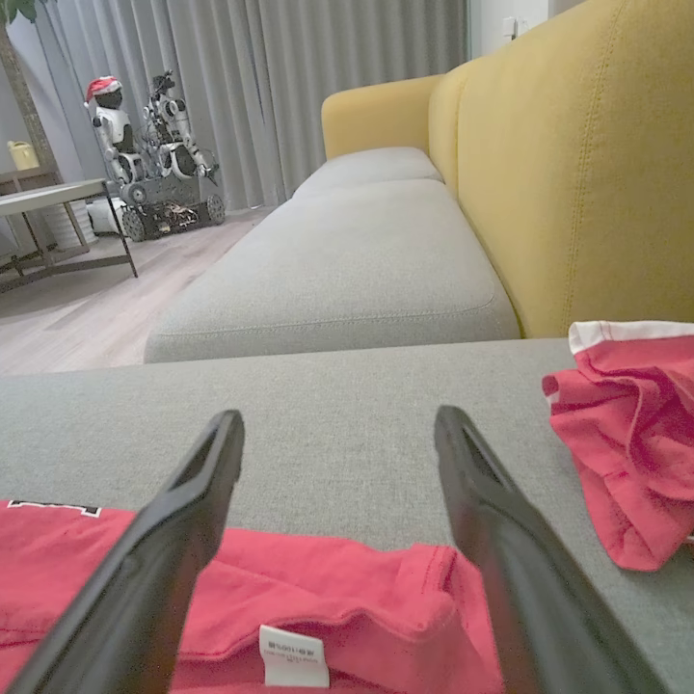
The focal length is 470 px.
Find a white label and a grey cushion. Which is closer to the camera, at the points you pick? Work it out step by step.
White label: pixel (290, 652), depth ≈ 18.6 cm
Grey cushion: pixel (359, 271), depth ≈ 73.4 cm
Depths: 18.6 < 73.4
Answer: white label
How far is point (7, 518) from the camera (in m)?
0.285
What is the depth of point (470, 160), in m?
1.140
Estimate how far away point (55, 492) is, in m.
0.331
